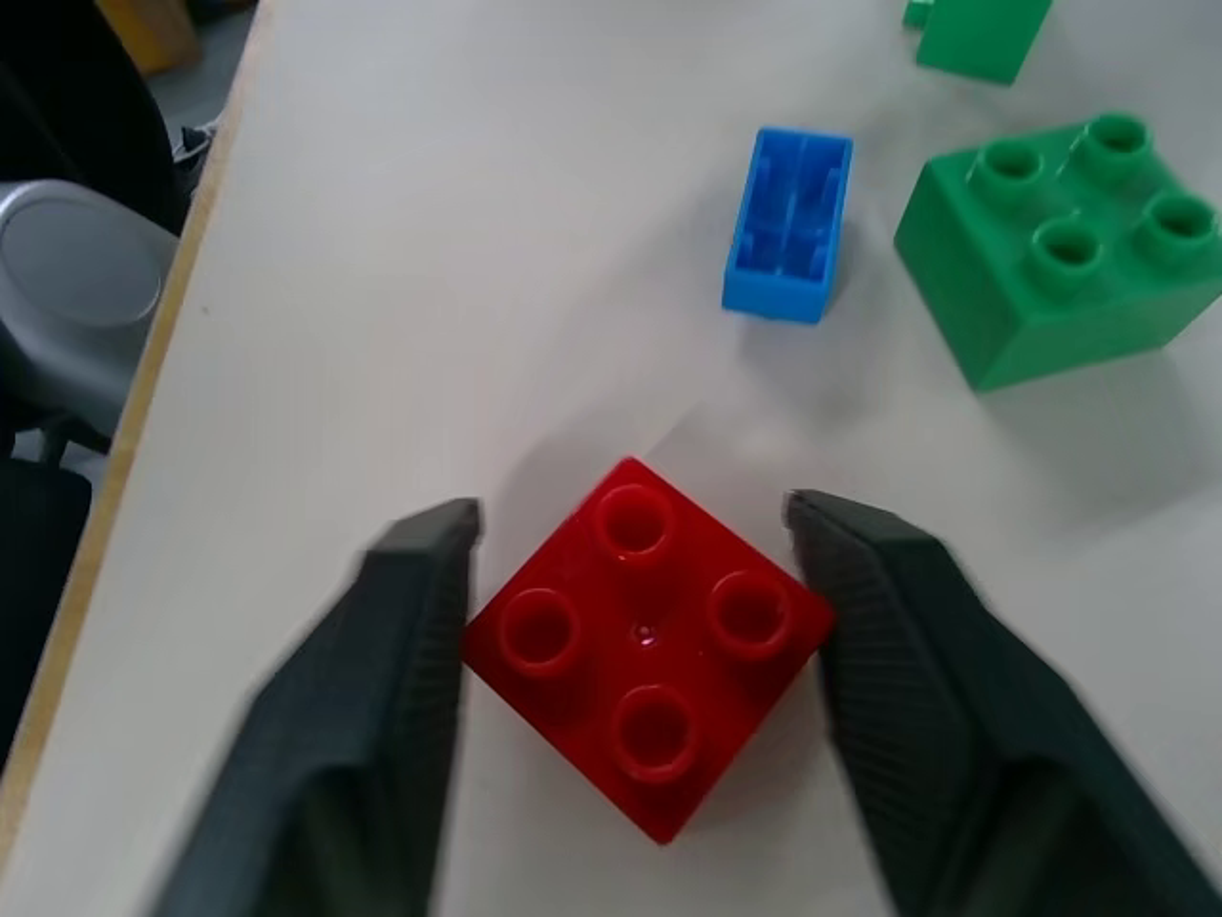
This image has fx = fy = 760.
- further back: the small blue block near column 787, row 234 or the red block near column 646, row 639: The small blue block
